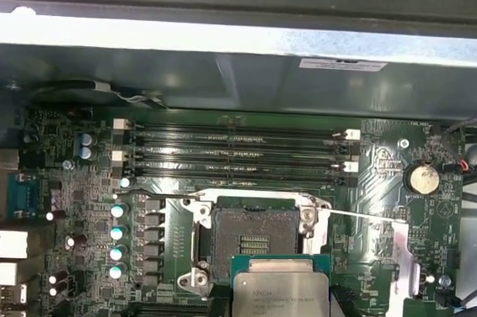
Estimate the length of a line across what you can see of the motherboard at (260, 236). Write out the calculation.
Actual span ≈ 28.4 cm
Edge pixels: (43, 236), (458, 236)
Span in pixels = 458 - 43 = 415 px
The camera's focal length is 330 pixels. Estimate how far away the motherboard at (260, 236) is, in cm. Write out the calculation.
Distance = focal length * actual span / span in pixels = 330 * 28.4 / 415 = 22.6 cm
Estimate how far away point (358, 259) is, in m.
0.23
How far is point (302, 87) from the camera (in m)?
0.16
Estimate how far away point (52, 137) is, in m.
0.23
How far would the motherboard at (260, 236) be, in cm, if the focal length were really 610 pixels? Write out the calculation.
Distance = focal length * actual span / span in pixels = 610 * 28.4 / 415 = 41.7 cm
